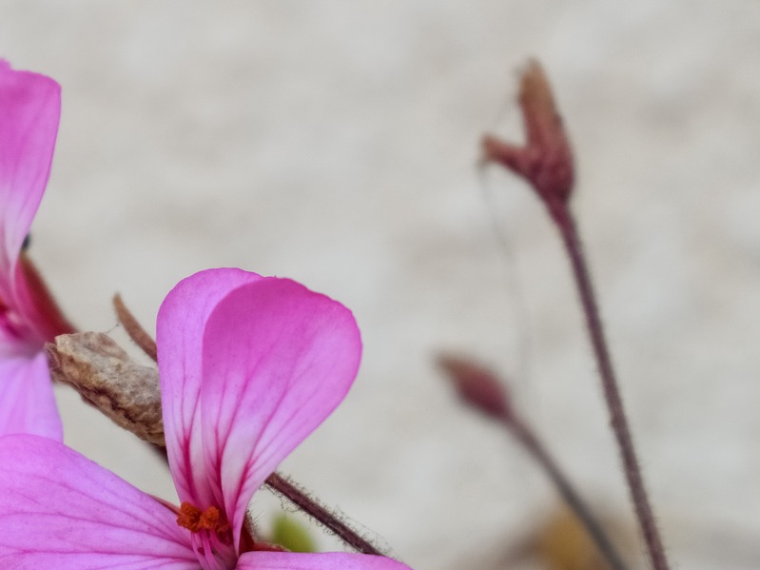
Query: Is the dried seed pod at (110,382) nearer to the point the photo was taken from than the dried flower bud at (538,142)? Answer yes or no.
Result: Yes
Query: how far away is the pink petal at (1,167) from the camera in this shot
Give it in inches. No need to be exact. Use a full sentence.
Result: The distance between the camera and the pink petal at (1,167) comes out to 5 inches.
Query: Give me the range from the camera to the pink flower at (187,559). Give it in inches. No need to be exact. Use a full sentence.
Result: The camera sees the pink flower at (187,559) at a depth of 5 inches.
